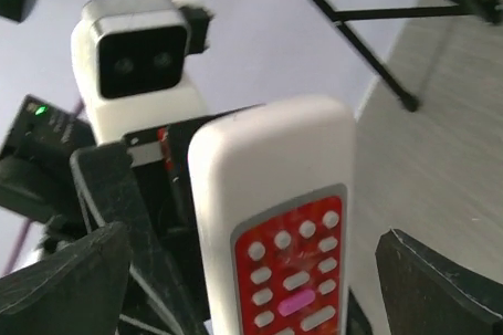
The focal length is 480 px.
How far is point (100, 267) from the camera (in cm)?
12.1
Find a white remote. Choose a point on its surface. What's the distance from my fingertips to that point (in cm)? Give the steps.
Where the fingertips would meet: pixel (252, 236), depth ≈ 14.9 cm
White remote: pixel (271, 155), depth ≈ 13.2 cm
Ahead = object depth − fingertip depth = 13.2 − 14.9 = -1.7 cm
Right of the fingertips ≈ 0.5 cm
Down from the fingertips ≈ -2.4 cm
Total distance = √(ahead² + right² + down²) = √((-1.7)² + 0.5² + (-2.4)²) = 3.0 cm
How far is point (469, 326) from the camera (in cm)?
8.4
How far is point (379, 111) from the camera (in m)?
0.636
